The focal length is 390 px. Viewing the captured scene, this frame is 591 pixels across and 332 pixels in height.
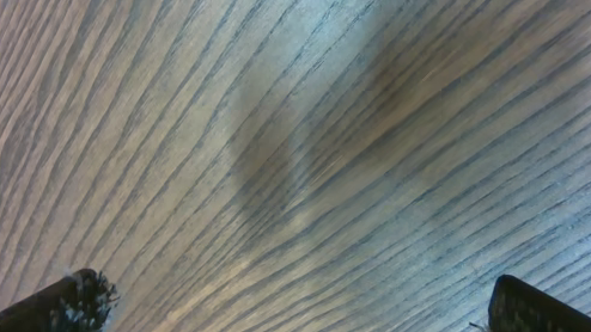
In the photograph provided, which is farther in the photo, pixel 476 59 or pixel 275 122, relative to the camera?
pixel 275 122

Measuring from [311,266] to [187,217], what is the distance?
61 millimetres

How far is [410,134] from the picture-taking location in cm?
14.2

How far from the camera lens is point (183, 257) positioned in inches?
7.47

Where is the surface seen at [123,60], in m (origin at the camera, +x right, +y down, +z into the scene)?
(-0.072, -0.044, 0.161)

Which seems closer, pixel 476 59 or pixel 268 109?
pixel 476 59

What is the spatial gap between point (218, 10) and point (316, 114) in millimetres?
54

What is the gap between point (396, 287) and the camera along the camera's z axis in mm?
166

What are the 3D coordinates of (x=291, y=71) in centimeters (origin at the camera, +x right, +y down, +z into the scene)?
(-0.2, -3.6, 14.5)

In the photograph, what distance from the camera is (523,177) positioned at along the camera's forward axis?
137mm

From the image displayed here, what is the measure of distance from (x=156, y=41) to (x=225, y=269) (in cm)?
10.6

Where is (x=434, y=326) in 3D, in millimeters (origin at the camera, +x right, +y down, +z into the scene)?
(60, 69, 168)

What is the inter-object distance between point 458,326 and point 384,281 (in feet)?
0.12

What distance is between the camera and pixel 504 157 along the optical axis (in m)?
0.14

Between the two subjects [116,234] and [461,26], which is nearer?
[461,26]

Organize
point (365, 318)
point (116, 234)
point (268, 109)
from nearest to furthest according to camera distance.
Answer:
point (268, 109), point (365, 318), point (116, 234)

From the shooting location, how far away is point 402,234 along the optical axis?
0.16 metres

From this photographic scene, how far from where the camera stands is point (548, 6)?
11.7 cm

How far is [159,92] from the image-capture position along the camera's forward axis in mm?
162

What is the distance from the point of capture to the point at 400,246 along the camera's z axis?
0.520 feet

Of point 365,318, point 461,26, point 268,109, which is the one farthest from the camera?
point 365,318

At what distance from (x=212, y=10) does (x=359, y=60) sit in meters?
0.06

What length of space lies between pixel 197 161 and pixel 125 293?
93mm
